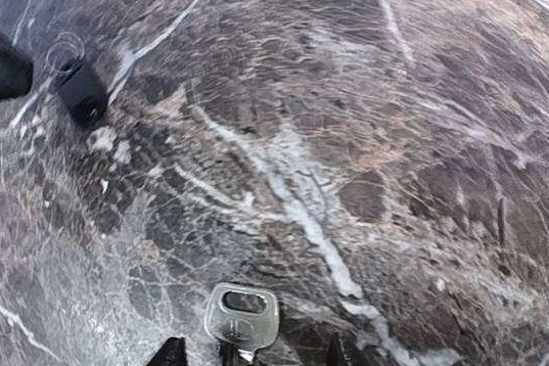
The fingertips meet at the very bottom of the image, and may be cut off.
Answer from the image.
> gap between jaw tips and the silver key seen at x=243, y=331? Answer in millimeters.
13
